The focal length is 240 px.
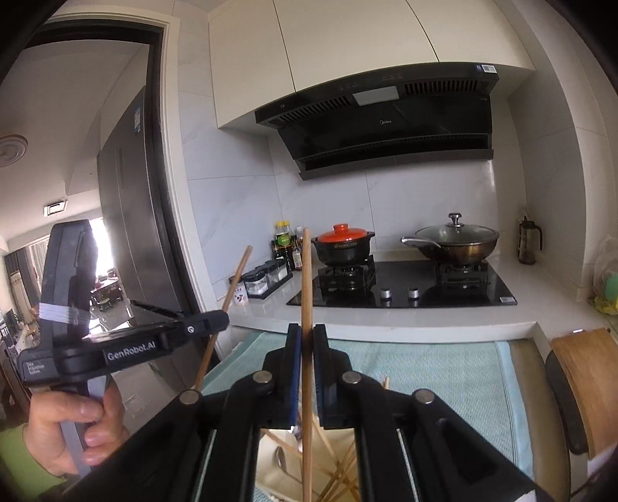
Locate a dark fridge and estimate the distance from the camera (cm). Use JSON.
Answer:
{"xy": [131, 231], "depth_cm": 95.0}

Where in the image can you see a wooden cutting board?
(587, 370)

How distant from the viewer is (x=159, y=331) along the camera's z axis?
124mm

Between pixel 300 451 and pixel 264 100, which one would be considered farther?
pixel 264 100

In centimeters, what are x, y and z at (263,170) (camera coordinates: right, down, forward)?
(-21.3, -49.0, 111.5)

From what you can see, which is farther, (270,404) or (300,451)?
(300,451)

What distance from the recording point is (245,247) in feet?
3.253

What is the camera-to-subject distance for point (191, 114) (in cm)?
69.4

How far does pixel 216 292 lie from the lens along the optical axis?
2.756 feet

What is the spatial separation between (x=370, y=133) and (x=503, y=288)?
29.03 inches

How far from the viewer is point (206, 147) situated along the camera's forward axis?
78.1 cm

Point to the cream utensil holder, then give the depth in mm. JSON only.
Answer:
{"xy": [270, 463], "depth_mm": 240}

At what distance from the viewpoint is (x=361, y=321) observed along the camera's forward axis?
2.027 feet

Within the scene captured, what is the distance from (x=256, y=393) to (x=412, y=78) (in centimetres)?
81.7

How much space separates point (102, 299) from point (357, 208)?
470.6 cm

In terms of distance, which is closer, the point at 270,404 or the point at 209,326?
the point at 270,404

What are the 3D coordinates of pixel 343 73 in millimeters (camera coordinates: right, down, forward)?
(122, -614, 560)

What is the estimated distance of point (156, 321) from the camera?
1085 millimetres

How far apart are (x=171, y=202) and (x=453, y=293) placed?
960 mm

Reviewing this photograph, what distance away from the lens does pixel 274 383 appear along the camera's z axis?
0.252 ft
